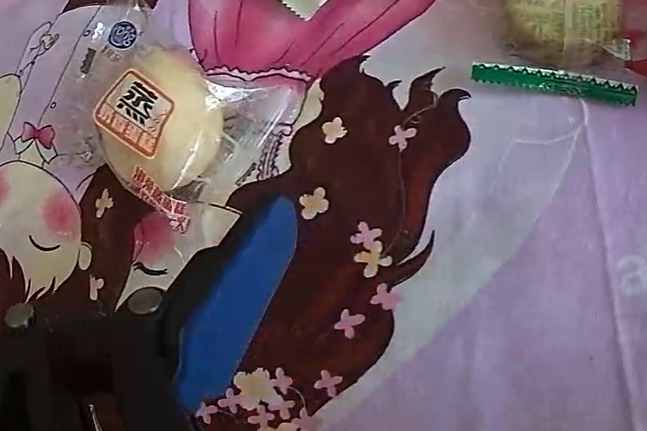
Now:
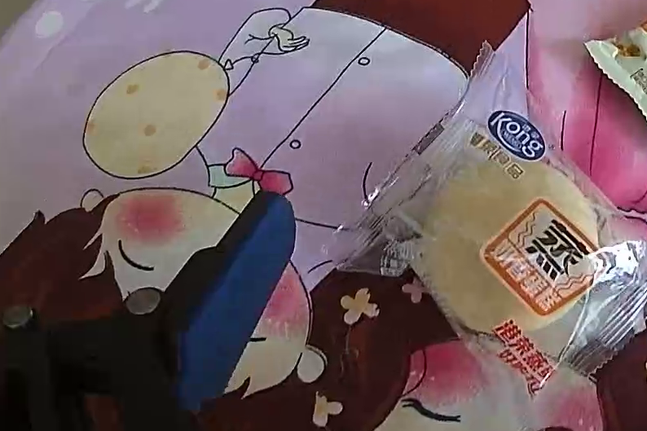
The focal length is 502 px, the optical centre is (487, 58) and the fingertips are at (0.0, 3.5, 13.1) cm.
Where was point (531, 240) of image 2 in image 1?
[119, 99]
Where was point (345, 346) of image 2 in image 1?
[99, 235]
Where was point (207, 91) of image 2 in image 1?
[10, 95]
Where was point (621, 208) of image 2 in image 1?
[258, 71]
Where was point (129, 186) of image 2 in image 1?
out of view
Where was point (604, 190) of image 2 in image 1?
[247, 60]
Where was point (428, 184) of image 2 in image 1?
[83, 89]
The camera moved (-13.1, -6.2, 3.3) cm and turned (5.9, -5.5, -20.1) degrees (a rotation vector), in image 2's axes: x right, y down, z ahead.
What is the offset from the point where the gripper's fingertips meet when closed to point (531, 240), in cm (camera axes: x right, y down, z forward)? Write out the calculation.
Same point in image 1: (119, 99)
Lens distortion: too large to triangulate
Estimated depth ≈ 12.7 cm
Right of the camera ≈ 1.2 cm
Down from the camera ≈ 4.8 cm
Offset = (right, down, depth) − fingertips = (1.2, 4.8, 12.7) − (0.0, 3.5, 13.1) = (1.2, 1.3, -0.4) cm
Between the fingers? maybe
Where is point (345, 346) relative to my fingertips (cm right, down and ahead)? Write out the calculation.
Same point in image 1: (99, 235)
Lens distortion: too large to triangulate
Estimated depth ≈ 14.4 cm
Right of the camera ≈ -4.8 cm
Down from the camera ≈ 9.7 cm
Offset = (right, down, depth) − fingertips = (-4.8, 9.7, 14.4) − (0.0, 3.5, 13.1) = (-4.8, 6.2, 1.3) cm
Between the fingers? no
